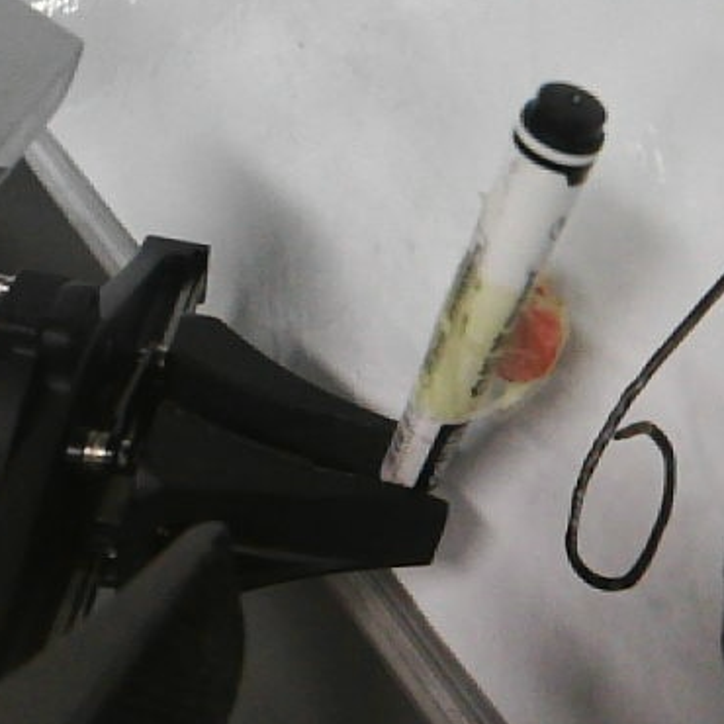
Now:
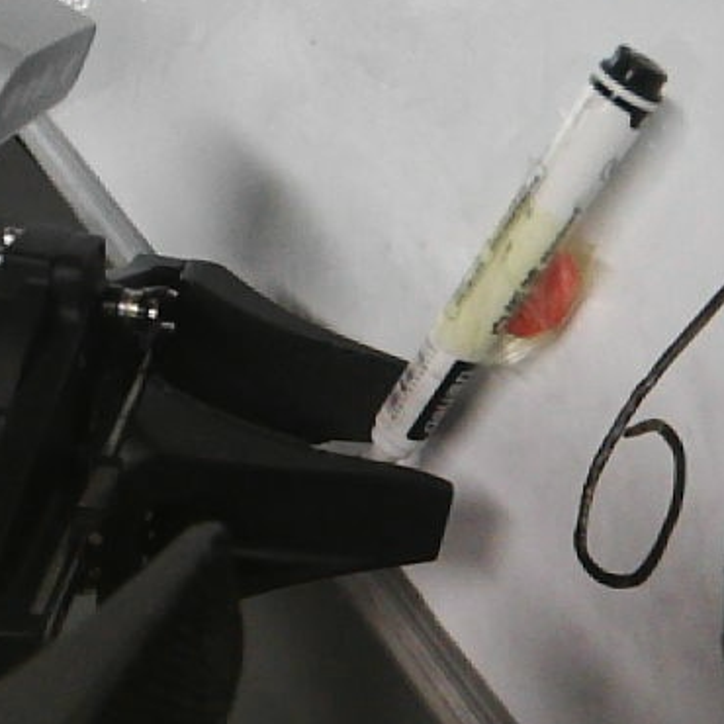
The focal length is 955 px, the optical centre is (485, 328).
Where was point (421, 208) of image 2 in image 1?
[411, 210]
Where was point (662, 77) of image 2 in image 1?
moved
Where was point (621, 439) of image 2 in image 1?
[611, 441]
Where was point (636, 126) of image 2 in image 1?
moved
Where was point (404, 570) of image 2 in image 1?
[396, 573]
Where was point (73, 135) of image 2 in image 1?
[64, 138]
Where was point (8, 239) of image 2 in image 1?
moved
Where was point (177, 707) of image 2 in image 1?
on the gripper
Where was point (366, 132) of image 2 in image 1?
[356, 134]
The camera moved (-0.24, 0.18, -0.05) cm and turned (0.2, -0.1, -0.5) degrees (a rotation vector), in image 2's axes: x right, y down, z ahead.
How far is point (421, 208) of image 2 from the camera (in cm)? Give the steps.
Match in image 1: (411, 210)
Lens distortion: small
Corrected for the turn = (411, 210) rotated by (-0.2, 0.1, 0.5) degrees = (414, 213)
Disparity in x = 414 − 421 = -7 px, too small to triangulate
Depth ≈ 28.5 cm
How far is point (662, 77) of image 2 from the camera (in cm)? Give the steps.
Match in image 1: it moved, so can't triangulate
Depth ≈ 21.0 cm
